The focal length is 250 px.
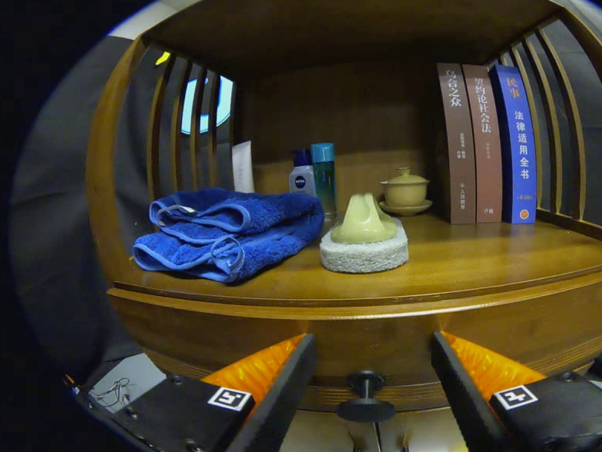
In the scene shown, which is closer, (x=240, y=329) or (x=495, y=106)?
(x=240, y=329)

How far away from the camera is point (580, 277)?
9.0cm

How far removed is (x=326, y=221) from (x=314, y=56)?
0.378m

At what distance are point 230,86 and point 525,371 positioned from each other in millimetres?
641

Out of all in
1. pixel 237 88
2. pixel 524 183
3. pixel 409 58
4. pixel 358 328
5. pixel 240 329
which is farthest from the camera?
pixel 237 88

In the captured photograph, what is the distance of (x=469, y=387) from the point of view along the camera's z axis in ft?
0.197

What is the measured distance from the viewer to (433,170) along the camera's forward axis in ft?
1.241

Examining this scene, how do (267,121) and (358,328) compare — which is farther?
(267,121)

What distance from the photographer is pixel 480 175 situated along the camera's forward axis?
0.258m

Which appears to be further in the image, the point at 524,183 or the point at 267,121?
the point at 267,121

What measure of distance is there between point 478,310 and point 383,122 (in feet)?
1.406

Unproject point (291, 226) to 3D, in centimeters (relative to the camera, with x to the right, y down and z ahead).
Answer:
(-1.1, 0.0, 27.6)

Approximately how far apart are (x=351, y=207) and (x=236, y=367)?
0.525 feet

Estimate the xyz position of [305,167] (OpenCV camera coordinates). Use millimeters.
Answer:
(3, -115, 429)

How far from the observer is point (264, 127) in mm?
493

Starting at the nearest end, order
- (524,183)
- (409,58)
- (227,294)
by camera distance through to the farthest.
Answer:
(227,294), (524,183), (409,58)

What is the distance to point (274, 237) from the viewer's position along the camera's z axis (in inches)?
9.39

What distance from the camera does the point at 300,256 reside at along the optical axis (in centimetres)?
24.1

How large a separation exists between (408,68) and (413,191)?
0.314 meters

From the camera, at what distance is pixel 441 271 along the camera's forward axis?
0.155 metres

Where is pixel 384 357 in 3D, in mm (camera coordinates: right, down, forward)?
(44, 89, 124)

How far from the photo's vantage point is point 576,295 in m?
0.081

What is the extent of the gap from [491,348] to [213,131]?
0.508 metres
